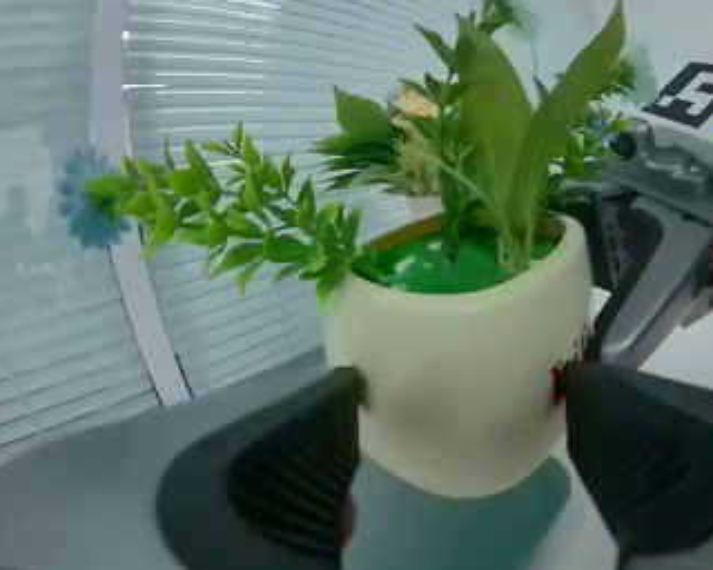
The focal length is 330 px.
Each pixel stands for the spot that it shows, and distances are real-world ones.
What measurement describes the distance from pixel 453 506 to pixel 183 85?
19.05 inches

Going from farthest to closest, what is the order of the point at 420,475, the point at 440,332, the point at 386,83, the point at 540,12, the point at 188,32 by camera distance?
the point at 540,12, the point at 386,83, the point at 188,32, the point at 420,475, the point at 440,332

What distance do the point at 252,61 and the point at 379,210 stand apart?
31.3cm

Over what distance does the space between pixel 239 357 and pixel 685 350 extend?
622mm

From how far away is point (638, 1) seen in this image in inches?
40.60

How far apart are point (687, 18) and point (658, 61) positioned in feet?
1.043

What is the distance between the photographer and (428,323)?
0.080 m

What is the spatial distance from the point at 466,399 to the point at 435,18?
0.734 metres

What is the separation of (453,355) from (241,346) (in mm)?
474

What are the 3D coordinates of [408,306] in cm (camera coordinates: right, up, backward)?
(1.2, -0.5, -8.1)

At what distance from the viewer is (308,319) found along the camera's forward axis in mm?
569

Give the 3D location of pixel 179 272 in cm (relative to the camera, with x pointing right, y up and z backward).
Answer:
(-21.9, 0.9, -42.2)

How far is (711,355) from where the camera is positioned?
0.293m

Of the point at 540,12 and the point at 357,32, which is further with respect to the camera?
the point at 540,12

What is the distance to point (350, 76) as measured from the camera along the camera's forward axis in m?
0.473

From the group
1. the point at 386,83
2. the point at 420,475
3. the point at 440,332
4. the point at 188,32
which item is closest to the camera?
the point at 440,332

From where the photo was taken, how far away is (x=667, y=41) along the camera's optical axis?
1.013 metres

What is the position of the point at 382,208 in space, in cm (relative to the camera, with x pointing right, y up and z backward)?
(4.2, 13.4, -58.7)

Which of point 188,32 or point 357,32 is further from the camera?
point 357,32

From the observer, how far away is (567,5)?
0.943 metres

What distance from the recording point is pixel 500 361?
7.9 centimetres

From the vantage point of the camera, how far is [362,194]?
0.555 metres
